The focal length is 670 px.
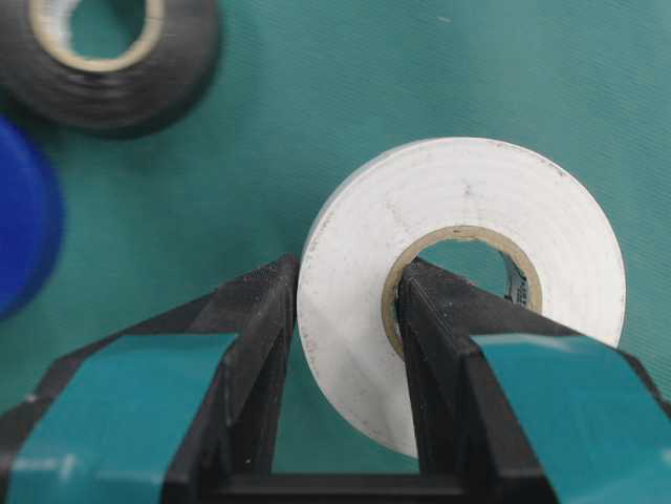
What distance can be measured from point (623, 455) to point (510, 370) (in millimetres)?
19

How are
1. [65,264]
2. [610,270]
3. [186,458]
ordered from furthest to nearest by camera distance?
[65,264]
[610,270]
[186,458]

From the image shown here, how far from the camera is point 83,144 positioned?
21.8 cm

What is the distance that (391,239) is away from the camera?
140mm

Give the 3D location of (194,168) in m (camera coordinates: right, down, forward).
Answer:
(-0.042, -0.026, 0.219)

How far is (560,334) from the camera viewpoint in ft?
0.310

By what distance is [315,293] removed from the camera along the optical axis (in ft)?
0.469

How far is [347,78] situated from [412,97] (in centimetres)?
2.2

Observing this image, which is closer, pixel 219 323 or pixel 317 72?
pixel 219 323

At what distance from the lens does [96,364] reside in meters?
0.087

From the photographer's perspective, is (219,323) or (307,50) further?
(307,50)

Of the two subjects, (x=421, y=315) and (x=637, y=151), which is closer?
(x=421, y=315)

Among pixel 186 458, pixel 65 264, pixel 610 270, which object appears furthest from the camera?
pixel 65 264

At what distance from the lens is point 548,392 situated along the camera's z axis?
3.13 inches

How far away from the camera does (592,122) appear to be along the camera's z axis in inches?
8.78

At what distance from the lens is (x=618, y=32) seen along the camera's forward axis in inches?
8.81

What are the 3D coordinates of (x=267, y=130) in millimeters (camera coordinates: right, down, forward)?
(-18, -38, 220)

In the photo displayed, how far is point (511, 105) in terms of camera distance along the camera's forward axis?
0.730ft

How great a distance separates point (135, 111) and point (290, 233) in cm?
6.1

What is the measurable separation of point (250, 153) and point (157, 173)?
0.101 ft

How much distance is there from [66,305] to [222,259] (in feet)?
0.172

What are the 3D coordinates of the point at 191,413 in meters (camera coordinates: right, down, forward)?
(-0.016, 0.020, 0.079)

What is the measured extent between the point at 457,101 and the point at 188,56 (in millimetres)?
89
